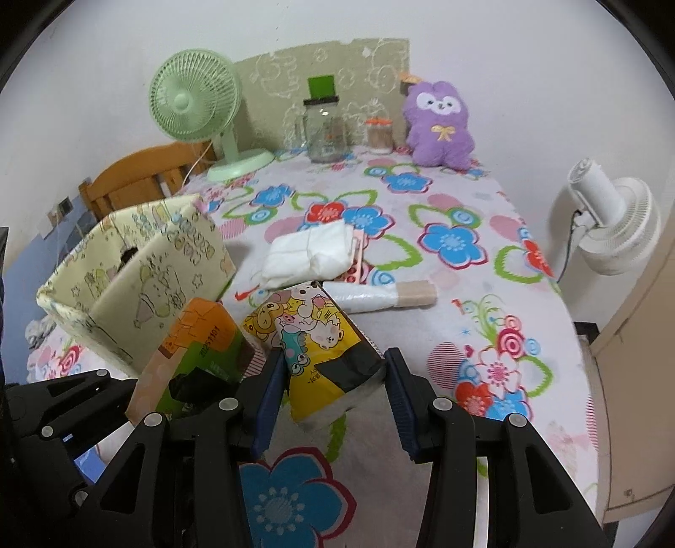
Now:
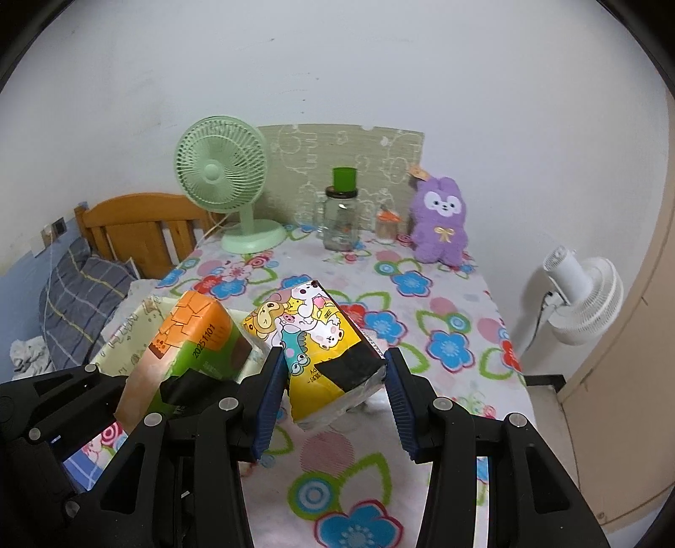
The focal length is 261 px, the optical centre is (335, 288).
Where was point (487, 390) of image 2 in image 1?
[507, 294]
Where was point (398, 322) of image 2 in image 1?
[384, 215]
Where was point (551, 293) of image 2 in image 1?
[580, 212]
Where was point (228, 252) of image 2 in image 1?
[211, 182]
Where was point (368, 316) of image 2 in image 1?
[346, 212]
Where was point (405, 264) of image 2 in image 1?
[400, 168]
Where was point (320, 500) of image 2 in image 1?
hidden
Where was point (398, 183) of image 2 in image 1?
[388, 92]
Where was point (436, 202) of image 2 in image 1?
[429, 102]
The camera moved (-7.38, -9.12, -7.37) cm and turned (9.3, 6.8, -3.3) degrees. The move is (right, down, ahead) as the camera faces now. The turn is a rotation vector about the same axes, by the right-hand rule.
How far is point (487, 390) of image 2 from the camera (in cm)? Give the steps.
Match in image 1: (507, 294)
Lens distortion: too large to triangulate
Estimated depth ≈ 29.5 cm
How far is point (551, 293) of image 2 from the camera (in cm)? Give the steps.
Match in image 1: (580, 212)
Lens distortion: too large to triangulate
Estimated depth ≈ 54.1 cm
